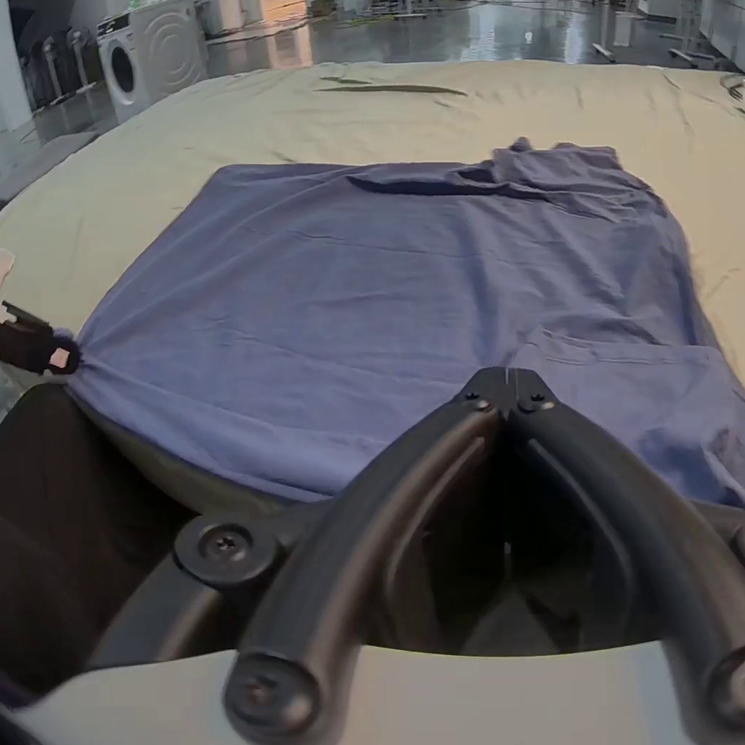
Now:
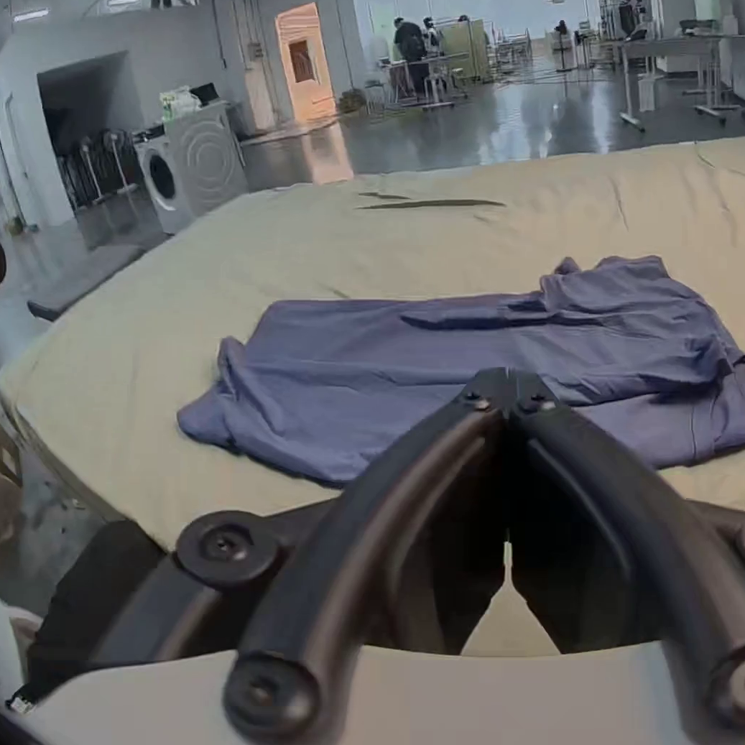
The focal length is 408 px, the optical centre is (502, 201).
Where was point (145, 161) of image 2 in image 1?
[107, 53]
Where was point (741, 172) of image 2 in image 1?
[706, 98]
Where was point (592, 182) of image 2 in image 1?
[556, 86]
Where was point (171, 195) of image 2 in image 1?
[130, 88]
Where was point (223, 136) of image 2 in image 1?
[189, 28]
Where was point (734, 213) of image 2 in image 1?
[693, 130]
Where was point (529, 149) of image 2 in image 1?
[498, 66]
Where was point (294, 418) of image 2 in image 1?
[229, 268]
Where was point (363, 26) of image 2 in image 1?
out of view
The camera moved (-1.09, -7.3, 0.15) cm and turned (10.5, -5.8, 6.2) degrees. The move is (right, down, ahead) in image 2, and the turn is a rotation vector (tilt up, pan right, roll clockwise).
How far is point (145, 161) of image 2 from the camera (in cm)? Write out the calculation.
In image 1: (107, 53)
Lens distortion: too large to triangulate
Estimated depth ≈ 219.3 cm
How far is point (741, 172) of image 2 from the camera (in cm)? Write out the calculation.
In image 1: (706, 98)
Lens distortion: too large to triangulate
Estimated depth ≈ 87.1 cm
